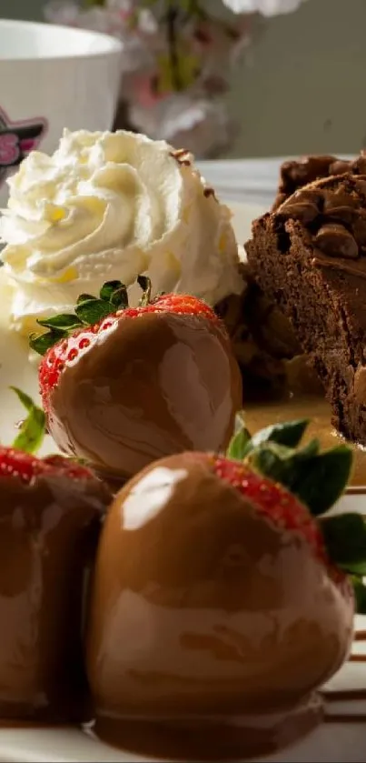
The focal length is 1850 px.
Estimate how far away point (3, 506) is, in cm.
30.1
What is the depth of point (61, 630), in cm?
30.3
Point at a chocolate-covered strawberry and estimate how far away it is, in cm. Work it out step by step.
Position in the image: (138, 378)
Edges: (40, 380), (240, 378)
Size in pixels = √((240 − 40)² + (380 − 378)²) = 200 px
True size ≈ 4.0 cm
Distance = focal length × true size ÷ size in pixels = 1850 × 4.0 ÷ 200 = 37.0 cm
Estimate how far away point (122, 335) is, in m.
0.37
